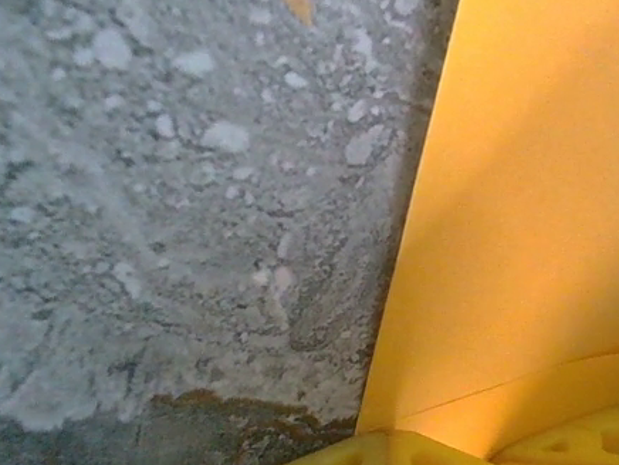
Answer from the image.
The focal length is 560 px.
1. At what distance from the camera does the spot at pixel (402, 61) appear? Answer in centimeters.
Close to 6.0 cm.
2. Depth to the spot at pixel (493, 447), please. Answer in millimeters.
I'd say 106 mm.
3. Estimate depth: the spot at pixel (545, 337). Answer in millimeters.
Maybe 96 mm.
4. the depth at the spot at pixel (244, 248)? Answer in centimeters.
The spot at pixel (244, 248) sits about 6.3 cm away.
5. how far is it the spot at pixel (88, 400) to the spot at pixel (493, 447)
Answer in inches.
The distance is about 3.1 in.
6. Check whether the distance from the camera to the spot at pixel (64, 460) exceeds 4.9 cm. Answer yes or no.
yes
